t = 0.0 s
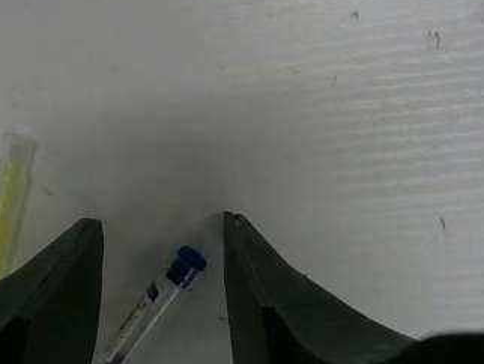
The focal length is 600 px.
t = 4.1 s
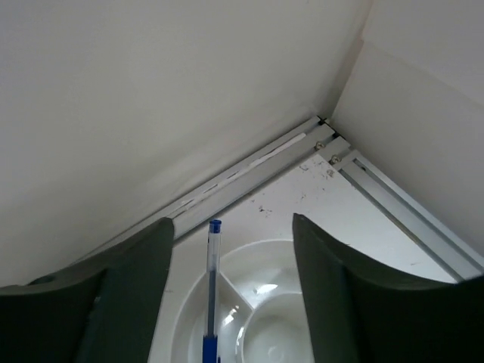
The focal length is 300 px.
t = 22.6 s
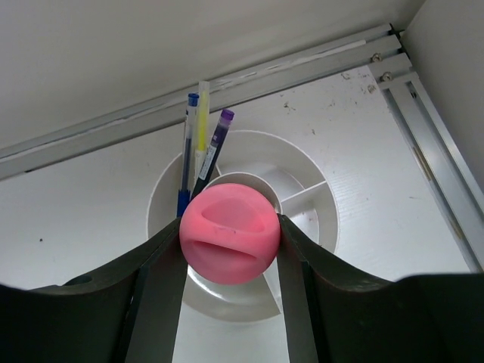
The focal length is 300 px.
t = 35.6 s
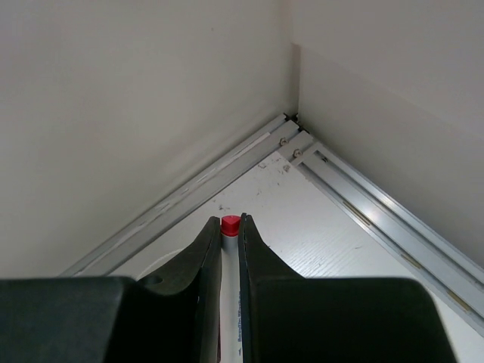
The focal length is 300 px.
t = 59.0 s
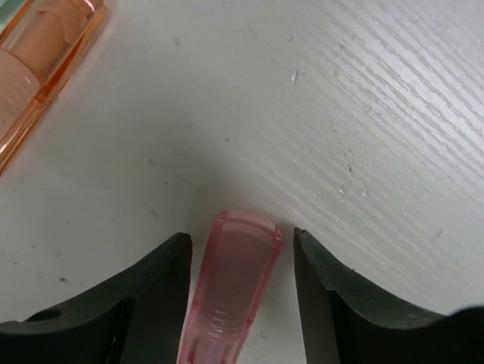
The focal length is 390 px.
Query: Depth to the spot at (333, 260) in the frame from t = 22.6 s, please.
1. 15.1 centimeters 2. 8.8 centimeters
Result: 2. 8.8 centimeters
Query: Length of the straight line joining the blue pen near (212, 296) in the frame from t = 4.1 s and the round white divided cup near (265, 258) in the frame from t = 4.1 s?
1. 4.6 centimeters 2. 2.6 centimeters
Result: 1. 4.6 centimeters
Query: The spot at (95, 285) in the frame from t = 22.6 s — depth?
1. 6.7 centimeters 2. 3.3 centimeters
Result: 1. 6.7 centimeters
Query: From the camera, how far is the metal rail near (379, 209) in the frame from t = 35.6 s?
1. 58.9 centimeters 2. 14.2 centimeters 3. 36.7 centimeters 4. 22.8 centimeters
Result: 3. 36.7 centimeters
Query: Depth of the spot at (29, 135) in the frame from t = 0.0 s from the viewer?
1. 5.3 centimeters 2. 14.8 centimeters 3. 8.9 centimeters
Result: 2. 14.8 centimeters
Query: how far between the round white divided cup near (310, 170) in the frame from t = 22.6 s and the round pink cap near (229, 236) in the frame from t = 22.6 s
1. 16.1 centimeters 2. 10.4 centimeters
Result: 1. 16.1 centimeters
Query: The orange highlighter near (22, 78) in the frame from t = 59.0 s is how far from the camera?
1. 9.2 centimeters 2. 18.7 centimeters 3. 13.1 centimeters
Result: 3. 13.1 centimeters
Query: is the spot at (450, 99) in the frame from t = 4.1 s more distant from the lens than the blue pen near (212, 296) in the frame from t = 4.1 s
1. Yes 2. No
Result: 1. Yes
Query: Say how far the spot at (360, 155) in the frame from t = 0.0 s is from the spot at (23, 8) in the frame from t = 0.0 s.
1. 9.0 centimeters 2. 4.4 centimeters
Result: 1. 9.0 centimeters
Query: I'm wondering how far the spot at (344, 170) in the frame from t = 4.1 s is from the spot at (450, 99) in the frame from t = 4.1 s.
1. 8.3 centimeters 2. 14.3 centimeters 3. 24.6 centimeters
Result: 2. 14.3 centimeters
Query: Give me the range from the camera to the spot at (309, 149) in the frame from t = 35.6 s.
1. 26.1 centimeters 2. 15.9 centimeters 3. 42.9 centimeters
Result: 3. 42.9 centimeters
